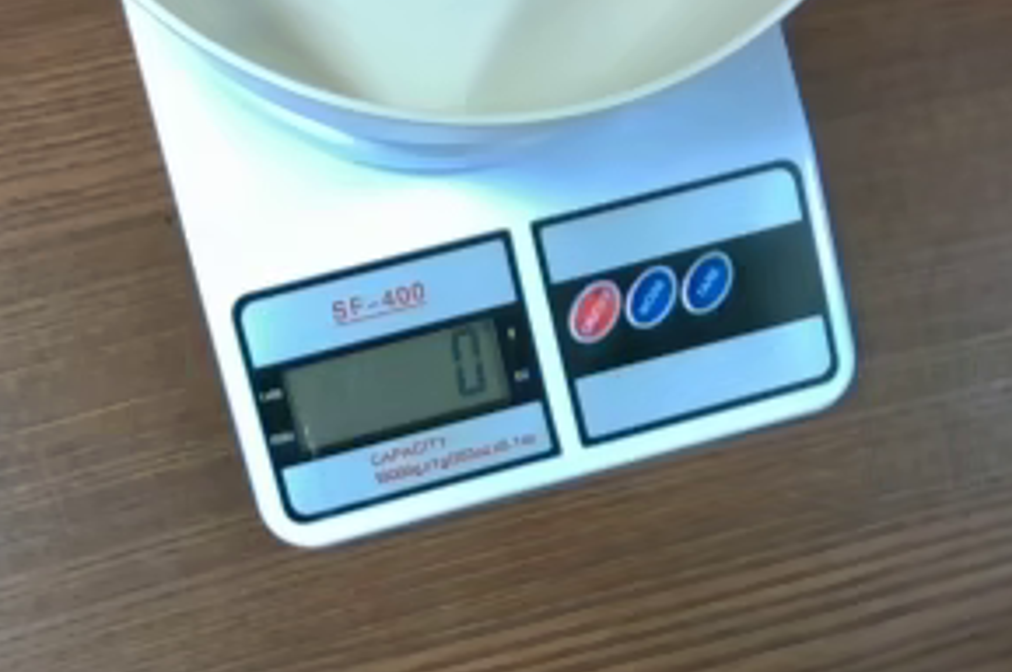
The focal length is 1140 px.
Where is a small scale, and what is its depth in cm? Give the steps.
Pixel: (530, 320)
Endpoints: (202, 283), (807, 132)
Span in the image = sqrt((807 - 202)^2 + (283 - 132)^2) = 624 px
True span: about 15.0 cm
Distance = focal length * true span / span in the image = 1140 * 15.0 / 624 = 27.4 cm
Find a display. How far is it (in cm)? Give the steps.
Pixel: (390, 390)
Endpoints: (296, 414), (499, 359)
Span in the image = sqrt((499 - 296)^2 + (414 - 359)^2) = 210 px
True span: about 5.0 cm
Distance = focal length * true span / span in the image = 1140 * 5.0 / 210 = 27.1 cm
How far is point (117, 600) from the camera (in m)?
0.28
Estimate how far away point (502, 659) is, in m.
0.29
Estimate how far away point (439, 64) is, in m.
0.25
